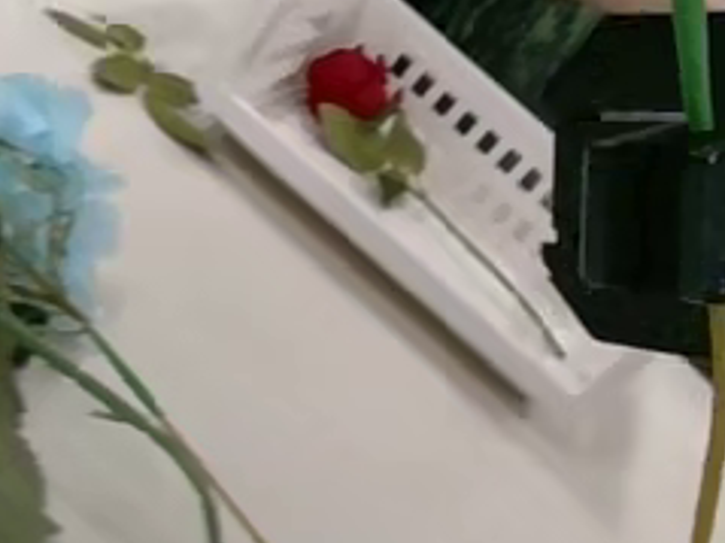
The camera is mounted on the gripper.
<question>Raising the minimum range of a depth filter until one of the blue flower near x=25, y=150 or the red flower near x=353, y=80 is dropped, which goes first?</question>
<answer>The blue flower</answer>
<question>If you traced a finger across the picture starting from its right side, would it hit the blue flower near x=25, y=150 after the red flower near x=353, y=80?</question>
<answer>Yes</answer>
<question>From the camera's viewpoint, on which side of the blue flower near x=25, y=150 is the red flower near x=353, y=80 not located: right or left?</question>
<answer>Left</answer>
